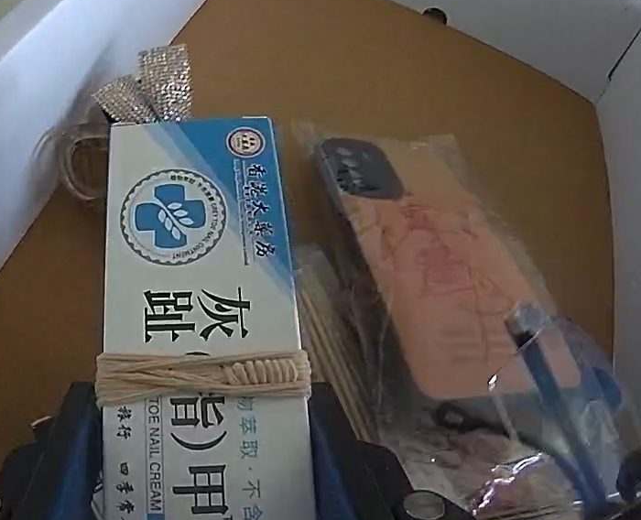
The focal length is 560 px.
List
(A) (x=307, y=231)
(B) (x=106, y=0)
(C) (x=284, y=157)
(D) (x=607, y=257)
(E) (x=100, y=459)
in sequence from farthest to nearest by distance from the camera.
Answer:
(D) (x=607, y=257) → (C) (x=284, y=157) → (A) (x=307, y=231) → (B) (x=106, y=0) → (E) (x=100, y=459)

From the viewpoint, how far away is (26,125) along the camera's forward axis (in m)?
0.172

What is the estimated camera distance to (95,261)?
8.54 inches

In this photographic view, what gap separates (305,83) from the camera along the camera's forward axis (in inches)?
12.15

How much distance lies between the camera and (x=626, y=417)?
14.9cm

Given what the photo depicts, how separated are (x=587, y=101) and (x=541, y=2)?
87 mm

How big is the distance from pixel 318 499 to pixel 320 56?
280 mm

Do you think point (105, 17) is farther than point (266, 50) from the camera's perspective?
No

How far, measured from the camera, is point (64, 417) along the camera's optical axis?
9.4cm

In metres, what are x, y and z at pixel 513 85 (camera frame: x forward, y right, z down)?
(0.369, 0.141, -0.120)

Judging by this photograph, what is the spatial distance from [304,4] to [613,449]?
0.319 metres

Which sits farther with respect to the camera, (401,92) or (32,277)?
(401,92)

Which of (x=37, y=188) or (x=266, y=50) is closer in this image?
(x=37, y=188)

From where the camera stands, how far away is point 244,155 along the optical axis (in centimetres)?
13.8

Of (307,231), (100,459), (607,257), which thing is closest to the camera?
(100,459)

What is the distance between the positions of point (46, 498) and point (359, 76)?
0.979 feet

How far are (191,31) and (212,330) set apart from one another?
24.8 centimetres

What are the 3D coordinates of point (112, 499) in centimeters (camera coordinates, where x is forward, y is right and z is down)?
(9.4, -3.7, 4.6)

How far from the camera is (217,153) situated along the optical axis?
0.450 feet

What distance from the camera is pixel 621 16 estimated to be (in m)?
0.343

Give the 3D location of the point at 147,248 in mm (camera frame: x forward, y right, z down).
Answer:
(121, -38, -3)

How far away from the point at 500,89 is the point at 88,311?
30.0 cm

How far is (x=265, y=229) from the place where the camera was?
130 millimetres
